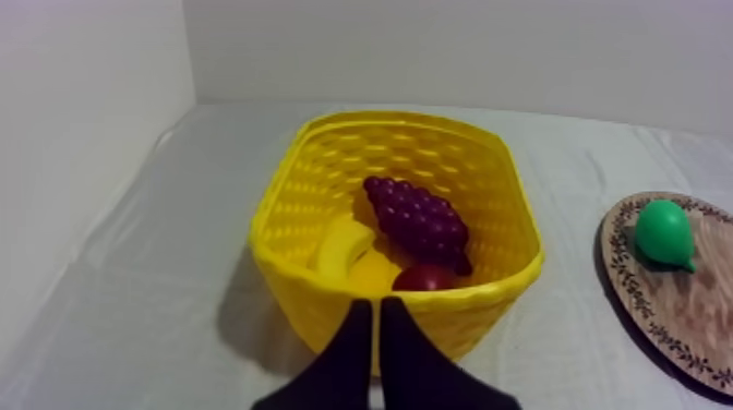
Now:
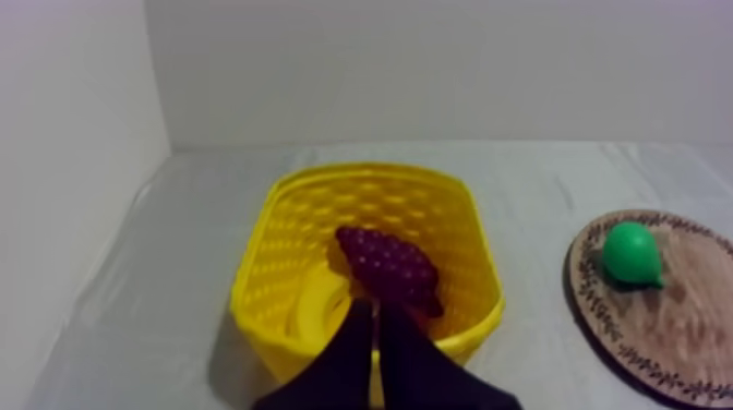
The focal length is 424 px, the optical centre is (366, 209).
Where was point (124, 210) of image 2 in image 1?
[143, 155]
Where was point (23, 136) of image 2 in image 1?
[45, 65]
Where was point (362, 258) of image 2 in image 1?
[391, 209]
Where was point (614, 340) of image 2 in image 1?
[645, 317]
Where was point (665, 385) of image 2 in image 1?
[695, 369]
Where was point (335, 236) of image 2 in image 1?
[363, 185]
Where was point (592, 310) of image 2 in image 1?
[624, 284]
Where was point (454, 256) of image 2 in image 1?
[487, 213]
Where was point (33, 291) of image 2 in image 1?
[40, 225]
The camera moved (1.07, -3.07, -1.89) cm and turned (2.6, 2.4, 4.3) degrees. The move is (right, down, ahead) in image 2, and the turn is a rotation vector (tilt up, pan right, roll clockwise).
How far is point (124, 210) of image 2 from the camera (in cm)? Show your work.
Same point in image 1: (143, 155)
Lens distortion: too large to triangulate
Depth ≈ 55.7 cm
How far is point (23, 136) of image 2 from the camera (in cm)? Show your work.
Same point in image 1: (45, 65)
Lens distortion: too large to triangulate
Depth ≈ 33.5 cm
